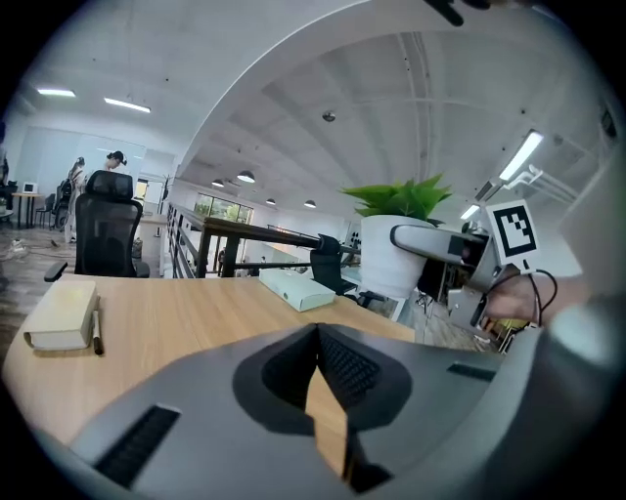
distance camera the potted plant @ (382, 255)
Report lengths in centimeters.
Maybe 17.1 cm.
Estimate the distance from the camera to the point at (388, 285). Report lengths in centimeters.
It's 17.6 cm away.
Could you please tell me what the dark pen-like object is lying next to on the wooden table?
A cream-coloured box-like object.
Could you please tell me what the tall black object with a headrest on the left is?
It is an office chair.
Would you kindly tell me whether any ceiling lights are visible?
Yes, there are.
